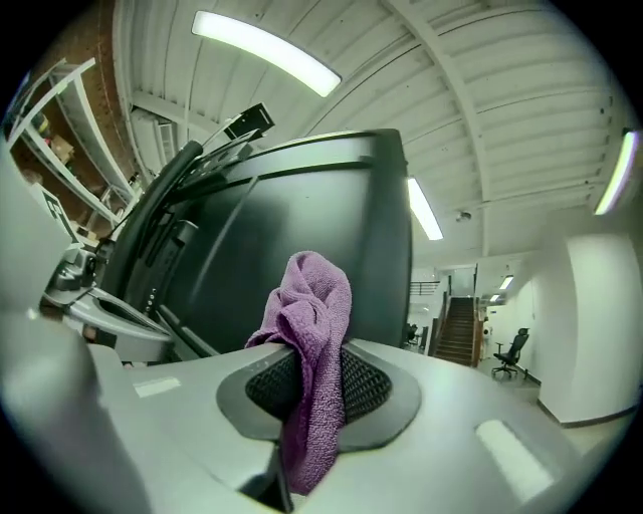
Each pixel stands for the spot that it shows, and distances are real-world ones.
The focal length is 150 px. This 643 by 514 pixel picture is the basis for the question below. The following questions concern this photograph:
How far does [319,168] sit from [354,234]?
0.513 ft

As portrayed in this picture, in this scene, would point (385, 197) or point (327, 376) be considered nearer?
point (327, 376)

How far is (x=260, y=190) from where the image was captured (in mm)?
261

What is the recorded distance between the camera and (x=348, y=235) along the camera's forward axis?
0.553 ft

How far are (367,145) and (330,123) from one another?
4.947ft

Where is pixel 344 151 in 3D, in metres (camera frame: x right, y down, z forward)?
(0.042, -0.207, 0.252)

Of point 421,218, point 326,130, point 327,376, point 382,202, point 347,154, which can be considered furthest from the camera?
point 421,218

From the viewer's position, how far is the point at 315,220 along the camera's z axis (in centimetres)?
19.0

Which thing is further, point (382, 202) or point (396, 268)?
point (382, 202)

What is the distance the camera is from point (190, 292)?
0.201 metres

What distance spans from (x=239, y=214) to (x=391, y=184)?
0.825 ft

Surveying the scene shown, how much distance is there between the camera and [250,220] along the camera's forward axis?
9.01 inches

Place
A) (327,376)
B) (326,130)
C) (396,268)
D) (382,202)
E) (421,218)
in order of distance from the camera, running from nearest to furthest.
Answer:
(327,376), (396,268), (382,202), (326,130), (421,218)

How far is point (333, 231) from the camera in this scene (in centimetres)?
17.6

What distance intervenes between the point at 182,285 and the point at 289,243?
22.4 centimetres

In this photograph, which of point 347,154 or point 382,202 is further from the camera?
point 347,154

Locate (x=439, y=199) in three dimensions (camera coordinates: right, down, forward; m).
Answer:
(1.570, -0.810, 1.653)

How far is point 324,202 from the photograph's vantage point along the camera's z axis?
0.200 m

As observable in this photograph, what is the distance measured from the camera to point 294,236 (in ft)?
0.615

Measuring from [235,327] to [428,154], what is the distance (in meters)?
1.990

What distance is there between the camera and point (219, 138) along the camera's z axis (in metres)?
1.317

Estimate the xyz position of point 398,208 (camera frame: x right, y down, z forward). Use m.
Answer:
(0.094, -0.063, 0.169)

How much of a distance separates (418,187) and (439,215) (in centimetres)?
108.6
